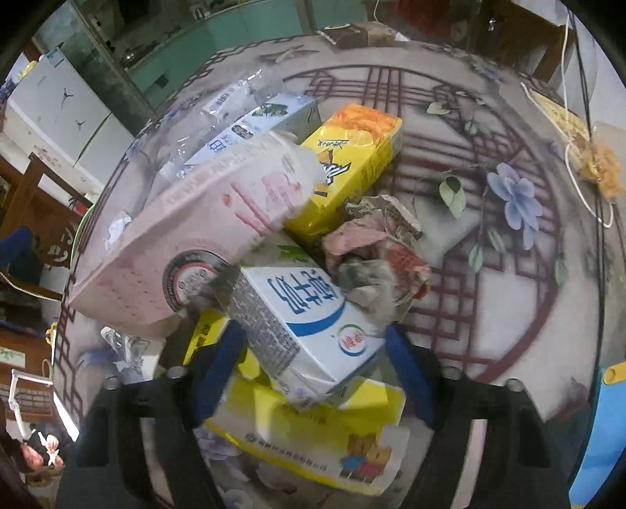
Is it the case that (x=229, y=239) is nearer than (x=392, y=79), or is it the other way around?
(x=229, y=239)

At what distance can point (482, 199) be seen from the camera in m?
0.172

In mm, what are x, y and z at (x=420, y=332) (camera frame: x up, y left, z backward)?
(-47, -73, -150)

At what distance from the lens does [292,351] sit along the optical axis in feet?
0.323

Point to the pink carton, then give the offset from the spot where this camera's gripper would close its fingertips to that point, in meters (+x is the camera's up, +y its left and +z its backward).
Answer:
[196,243], offset (0.046, 0.056, 0.027)

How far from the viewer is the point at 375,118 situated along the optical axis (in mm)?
171

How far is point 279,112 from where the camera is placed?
19.5 cm

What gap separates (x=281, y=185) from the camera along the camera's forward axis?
10.6 centimetres

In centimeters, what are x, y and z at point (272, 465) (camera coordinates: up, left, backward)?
(-15.3, 3.2, -13.3)

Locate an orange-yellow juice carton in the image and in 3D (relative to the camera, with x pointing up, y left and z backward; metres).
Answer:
(348, 161), at (0.073, -0.025, -0.160)

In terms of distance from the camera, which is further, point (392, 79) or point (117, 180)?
point (117, 180)

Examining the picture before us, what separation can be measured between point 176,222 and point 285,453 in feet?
0.407

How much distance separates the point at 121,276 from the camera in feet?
0.298

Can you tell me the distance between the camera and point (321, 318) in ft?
0.348

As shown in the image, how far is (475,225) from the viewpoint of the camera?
0.543 ft

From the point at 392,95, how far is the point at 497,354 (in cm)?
29.8

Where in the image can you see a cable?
(566, 156)

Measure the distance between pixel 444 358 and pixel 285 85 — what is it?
376mm

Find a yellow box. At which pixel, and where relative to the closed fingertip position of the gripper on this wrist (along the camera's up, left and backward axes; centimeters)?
(313,435), offset (-4.7, 0.1, 3.3)

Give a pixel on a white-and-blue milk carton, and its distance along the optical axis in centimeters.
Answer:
[309, 313], 10.6 centimeters

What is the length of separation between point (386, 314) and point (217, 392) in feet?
0.272

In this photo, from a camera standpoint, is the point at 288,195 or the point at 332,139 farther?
the point at 332,139
